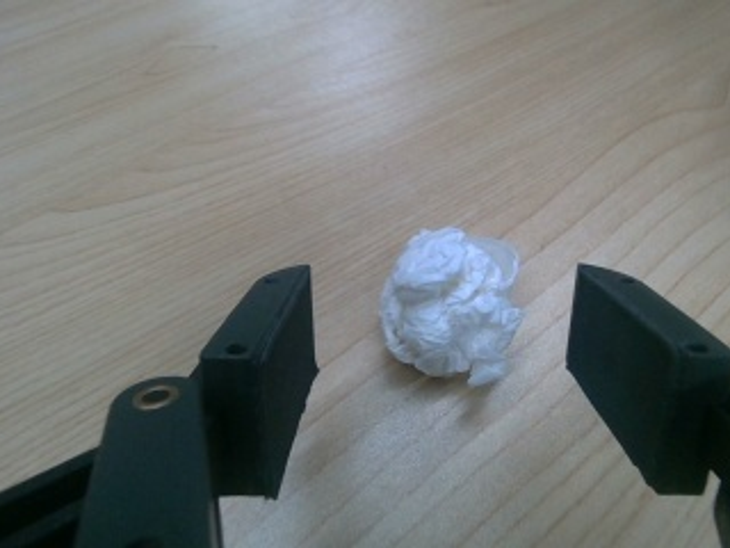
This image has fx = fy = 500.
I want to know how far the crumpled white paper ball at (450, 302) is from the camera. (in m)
0.121 metres.
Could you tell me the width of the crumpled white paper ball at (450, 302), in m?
0.033 metres.
